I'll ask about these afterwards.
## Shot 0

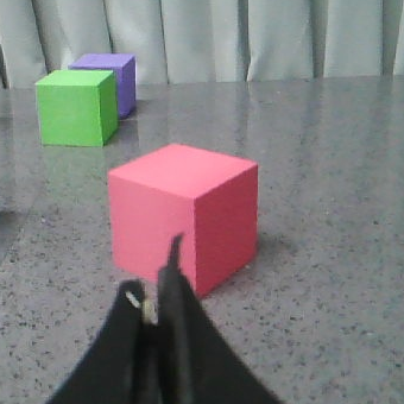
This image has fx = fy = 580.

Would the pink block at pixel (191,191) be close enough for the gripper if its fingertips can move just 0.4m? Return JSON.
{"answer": true}

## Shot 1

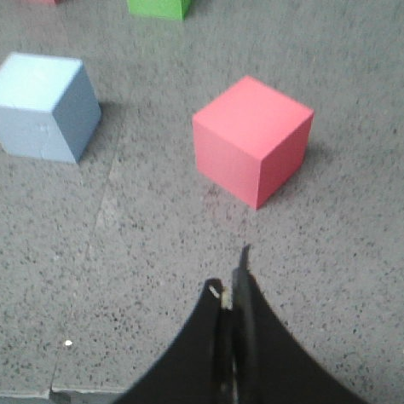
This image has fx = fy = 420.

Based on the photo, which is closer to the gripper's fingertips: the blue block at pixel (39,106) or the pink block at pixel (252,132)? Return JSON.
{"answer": "pink block"}

